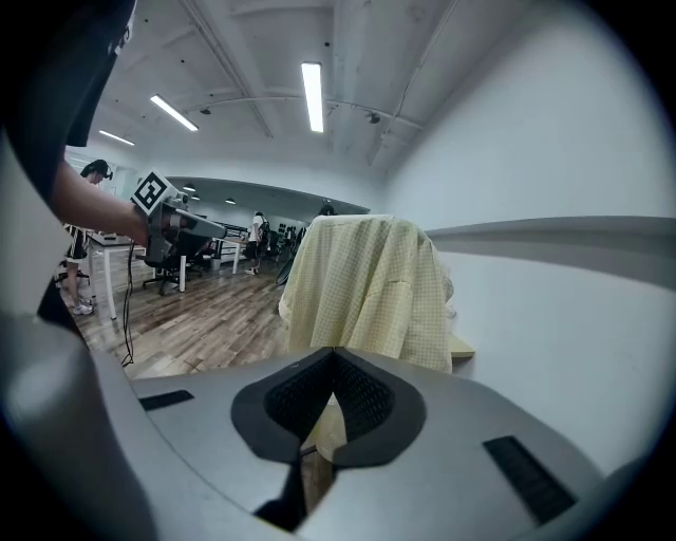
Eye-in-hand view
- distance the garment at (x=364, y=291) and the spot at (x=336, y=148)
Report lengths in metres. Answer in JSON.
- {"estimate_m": 4.01}
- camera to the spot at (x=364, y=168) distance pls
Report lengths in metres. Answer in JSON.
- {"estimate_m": 3.35}
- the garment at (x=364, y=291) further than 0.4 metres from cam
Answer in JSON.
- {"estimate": false}
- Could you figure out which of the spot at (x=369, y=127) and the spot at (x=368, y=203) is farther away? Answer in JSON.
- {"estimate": "spot at (x=368, y=203)"}
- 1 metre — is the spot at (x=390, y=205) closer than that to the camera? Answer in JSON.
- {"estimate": false}
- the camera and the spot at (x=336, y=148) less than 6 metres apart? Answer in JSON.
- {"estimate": true}
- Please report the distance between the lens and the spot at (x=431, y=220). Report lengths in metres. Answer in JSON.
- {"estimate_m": 1.38}
